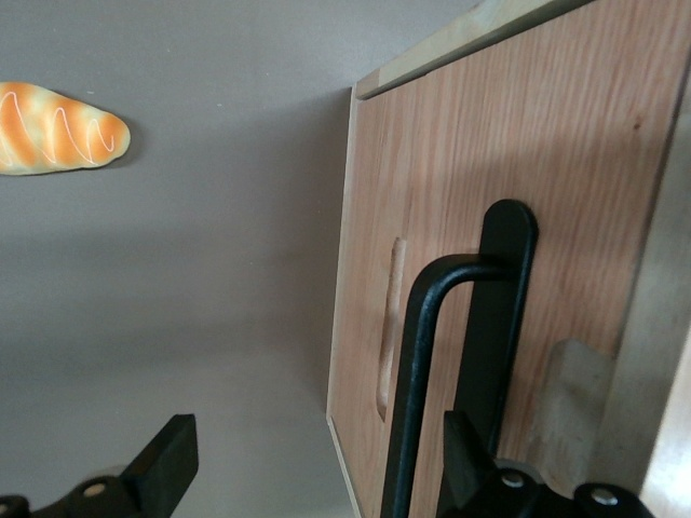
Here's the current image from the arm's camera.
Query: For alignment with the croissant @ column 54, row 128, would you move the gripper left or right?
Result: left
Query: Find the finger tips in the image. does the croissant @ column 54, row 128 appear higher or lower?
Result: higher
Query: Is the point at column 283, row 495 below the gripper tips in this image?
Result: yes
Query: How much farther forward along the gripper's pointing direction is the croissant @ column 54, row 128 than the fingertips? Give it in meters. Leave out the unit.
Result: 0.160
